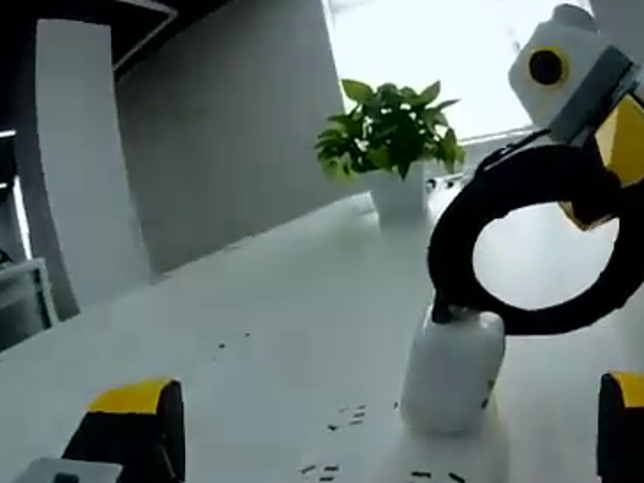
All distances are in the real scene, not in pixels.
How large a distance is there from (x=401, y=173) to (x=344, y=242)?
0.198m

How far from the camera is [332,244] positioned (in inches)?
30.78

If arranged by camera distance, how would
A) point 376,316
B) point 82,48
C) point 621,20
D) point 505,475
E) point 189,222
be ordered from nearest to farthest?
point 505,475 → point 376,316 → point 621,20 → point 82,48 → point 189,222

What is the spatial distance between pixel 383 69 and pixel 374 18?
36.8 cm

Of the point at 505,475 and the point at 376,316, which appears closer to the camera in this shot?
the point at 505,475

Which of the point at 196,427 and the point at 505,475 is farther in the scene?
the point at 196,427

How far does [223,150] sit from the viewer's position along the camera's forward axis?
273.1cm

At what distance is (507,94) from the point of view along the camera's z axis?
1.900 m

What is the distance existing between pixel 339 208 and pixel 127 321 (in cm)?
98.4

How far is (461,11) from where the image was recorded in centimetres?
186.7

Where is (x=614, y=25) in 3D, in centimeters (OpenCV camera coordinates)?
(165.5, -125.1, 139.1)

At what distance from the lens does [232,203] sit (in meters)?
2.804

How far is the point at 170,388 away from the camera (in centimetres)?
9.9

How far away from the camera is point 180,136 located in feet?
9.456

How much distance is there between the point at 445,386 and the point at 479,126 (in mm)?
2228

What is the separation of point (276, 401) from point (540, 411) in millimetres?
180

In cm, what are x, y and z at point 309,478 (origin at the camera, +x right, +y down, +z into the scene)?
(-0.9, 10.2, 13.9)

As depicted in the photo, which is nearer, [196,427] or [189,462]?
[189,462]

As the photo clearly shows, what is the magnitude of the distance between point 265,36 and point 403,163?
2.134m

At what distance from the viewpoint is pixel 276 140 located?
8.297 ft

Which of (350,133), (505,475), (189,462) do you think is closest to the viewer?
(505,475)

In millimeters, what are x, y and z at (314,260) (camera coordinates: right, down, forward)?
(-13, 34, 682)

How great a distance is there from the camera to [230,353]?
0.363 meters
